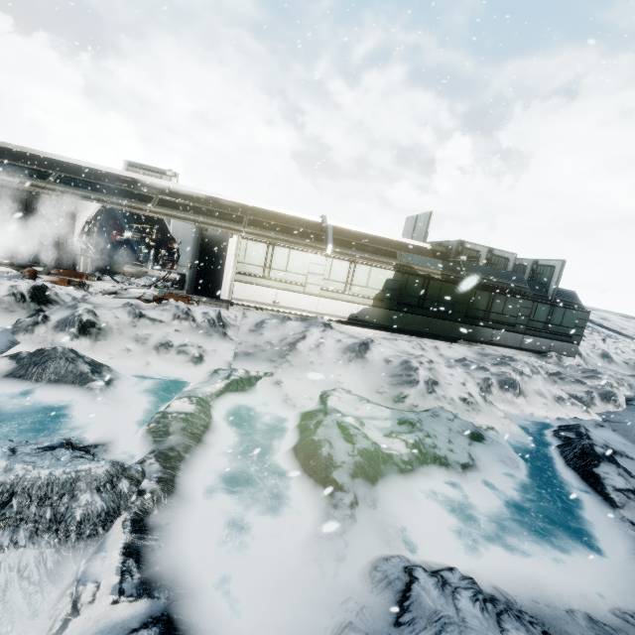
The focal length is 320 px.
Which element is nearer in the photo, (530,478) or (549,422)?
(530,478)

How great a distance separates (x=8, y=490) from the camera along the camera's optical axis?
3.35 metres

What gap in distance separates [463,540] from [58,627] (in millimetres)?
4857

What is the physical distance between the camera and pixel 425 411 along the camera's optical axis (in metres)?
8.34

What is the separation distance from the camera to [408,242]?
56.9 ft

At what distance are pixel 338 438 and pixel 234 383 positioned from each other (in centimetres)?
297

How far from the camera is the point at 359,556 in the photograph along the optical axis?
3932 millimetres

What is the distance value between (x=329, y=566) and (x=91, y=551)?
8.42ft

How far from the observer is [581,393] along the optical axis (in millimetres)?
12164

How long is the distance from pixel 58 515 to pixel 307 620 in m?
2.82

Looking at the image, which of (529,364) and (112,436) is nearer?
(112,436)

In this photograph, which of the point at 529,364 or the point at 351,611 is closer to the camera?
the point at 351,611

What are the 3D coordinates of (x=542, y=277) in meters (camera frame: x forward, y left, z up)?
(17.16, -12.14, 2.17)

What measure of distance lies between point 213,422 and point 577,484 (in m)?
7.63

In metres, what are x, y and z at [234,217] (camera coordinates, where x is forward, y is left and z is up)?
(17.64, 4.60, 5.54)

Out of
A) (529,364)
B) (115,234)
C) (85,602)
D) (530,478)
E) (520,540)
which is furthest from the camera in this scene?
(115,234)

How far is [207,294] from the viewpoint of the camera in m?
13.1

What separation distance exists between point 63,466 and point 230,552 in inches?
86.7

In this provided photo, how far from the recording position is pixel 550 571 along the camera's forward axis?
441 cm

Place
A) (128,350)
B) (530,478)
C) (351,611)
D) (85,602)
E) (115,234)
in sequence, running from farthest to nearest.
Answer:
(115,234), (128,350), (530,478), (351,611), (85,602)

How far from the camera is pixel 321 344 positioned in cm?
1038

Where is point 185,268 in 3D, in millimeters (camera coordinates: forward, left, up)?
(12352, 5153, 1911)

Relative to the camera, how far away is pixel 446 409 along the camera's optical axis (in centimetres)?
867
